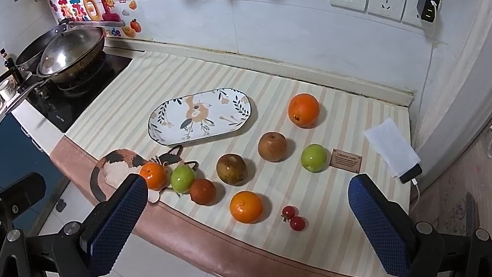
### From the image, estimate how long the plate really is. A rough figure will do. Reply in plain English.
Taking its longest dimension, the plate measures about 280 mm.

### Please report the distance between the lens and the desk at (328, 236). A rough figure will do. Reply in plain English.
The desk has a depth from the camera of 407 mm.

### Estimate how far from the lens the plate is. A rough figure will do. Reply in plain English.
Measured from the camera, the plate is 608 mm away.

